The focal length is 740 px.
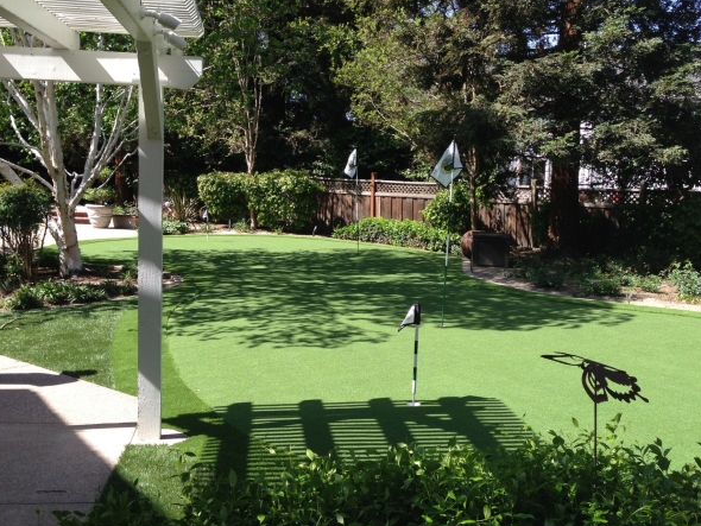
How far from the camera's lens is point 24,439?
16.6ft

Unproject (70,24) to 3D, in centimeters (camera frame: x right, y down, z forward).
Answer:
(-196, -167, 519)

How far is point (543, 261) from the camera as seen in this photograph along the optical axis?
47.4 feet

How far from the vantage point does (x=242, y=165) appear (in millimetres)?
25022

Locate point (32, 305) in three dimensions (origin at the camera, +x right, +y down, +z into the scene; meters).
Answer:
(-4.25, 0.57, 9.87)

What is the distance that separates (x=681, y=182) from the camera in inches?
546

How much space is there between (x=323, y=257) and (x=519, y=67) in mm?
5665

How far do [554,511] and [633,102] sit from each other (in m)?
11.4

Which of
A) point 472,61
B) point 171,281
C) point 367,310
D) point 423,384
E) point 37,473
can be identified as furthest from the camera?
point 472,61

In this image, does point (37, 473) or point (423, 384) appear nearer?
point (37, 473)

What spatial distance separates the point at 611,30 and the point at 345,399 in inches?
366

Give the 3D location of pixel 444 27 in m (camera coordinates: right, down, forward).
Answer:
(1.82, -4.53, 14.37)

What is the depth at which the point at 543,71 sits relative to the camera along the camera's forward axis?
13.1m

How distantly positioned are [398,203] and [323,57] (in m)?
6.04

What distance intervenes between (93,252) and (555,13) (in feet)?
34.5

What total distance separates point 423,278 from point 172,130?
455 inches

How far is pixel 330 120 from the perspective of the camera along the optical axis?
2434 centimetres

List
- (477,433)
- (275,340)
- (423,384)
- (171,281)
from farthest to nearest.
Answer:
(171,281) → (275,340) → (423,384) → (477,433)

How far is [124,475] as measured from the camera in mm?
4488

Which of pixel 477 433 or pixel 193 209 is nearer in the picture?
pixel 477 433

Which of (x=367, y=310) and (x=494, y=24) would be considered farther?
(x=494, y=24)

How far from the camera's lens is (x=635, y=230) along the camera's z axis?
47.5 ft

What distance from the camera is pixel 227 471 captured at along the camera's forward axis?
4583mm
